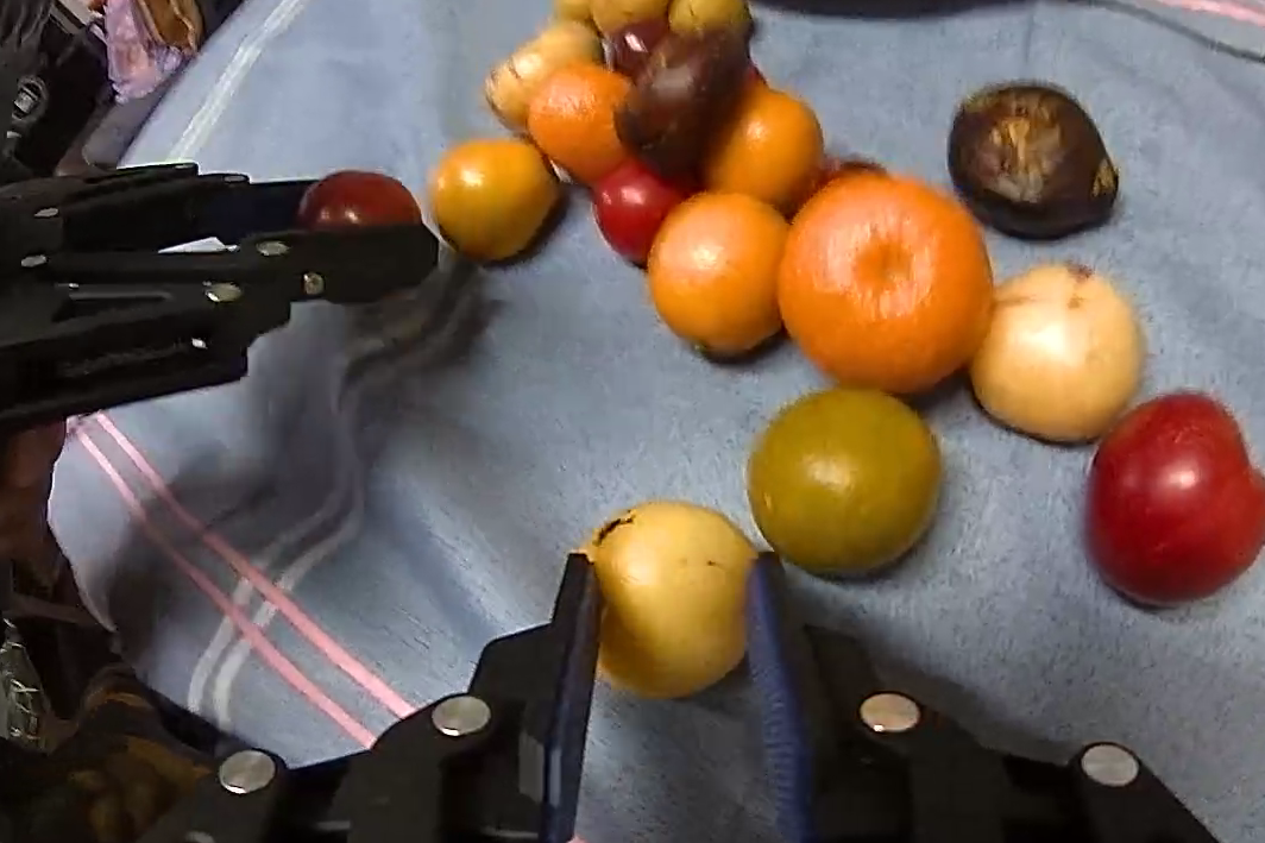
The width of the green-brown fruit at (841, 476) is 39 mm.
The camera is separated from the green-brown fruit at (841, 476) by 133 mm.
The pale yellow fruit at (671, 595) is at a depth of 128 mm.
The distance separating the red apple at (1176, 495) and the green-brown fruit at (841, 476) is roughly 64 mm.
